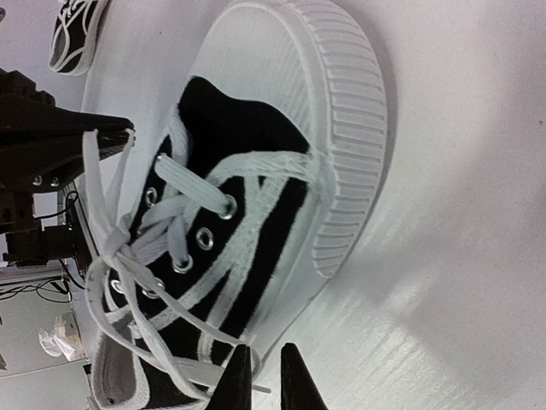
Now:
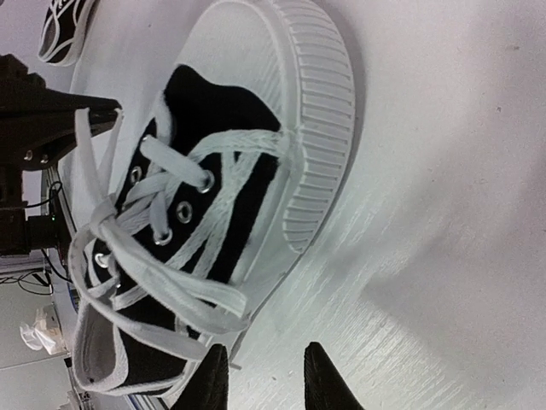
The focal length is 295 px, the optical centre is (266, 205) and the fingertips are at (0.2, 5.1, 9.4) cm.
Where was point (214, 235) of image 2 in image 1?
[238, 265]
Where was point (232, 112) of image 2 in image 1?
[254, 129]
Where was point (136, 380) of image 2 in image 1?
[157, 404]
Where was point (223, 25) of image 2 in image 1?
[240, 32]
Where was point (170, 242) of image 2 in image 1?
[190, 269]
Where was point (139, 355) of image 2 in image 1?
[160, 382]
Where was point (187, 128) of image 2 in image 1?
[204, 147]
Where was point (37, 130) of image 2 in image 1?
[44, 155]
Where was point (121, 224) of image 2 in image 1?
[137, 251]
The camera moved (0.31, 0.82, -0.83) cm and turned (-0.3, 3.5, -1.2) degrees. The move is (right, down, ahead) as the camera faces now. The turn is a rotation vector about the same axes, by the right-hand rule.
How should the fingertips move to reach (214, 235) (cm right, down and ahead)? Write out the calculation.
In image 1: (238, 265)
Lens distortion: small
With the camera's turn undone = (238, 265) rotated by (0.3, -3.5, 1.2) degrees = (218, 263)
Disparity in y = 263 - 235 = 28 px
Pixels from centre = 263 - 205 = 58 px
Depth = (focal length · move down - pixels from centre · move ahead) / disparity = (295 · 0.82 - 58 · (-0.83)) / 28 = (241.9 - (-48.14)) / 28 = 290.04 / 28 = 10.4 cm
Right of the camera = (x - centre x) · depth / focal length = (214 - 266) · 10.4 / 295 = -1.8 cm
Down from the camera = (y - centre y) · depth / focal length = (235 - 205) · 10.4 / 295 = 1.1 cm
From the fingertips = (right, down, depth) - fingertips = (-1.8, 1.1, 10.4) - (0.2, 5.1, 9.4) = (-2.0, -4.0, 1.0) cm
If I closed now, would that point be between the fingertips? no
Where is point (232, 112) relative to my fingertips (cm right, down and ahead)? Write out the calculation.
In image 1: (254, 129)
Lens distortion: too large to triangulate
Estimated depth ≈ 10.2 cm
Right of the camera ≈ -1.2 cm
Down from the camera ≈ -3.4 cm
From the fingertips = (right, down, depth) - fingertips = (-1.2, -3.4, 10.2) - (0.2, 5.1, 9.4) = (-1.4, -8.5, 0.8) cm
If I closed now, would that point be between the fingertips? no
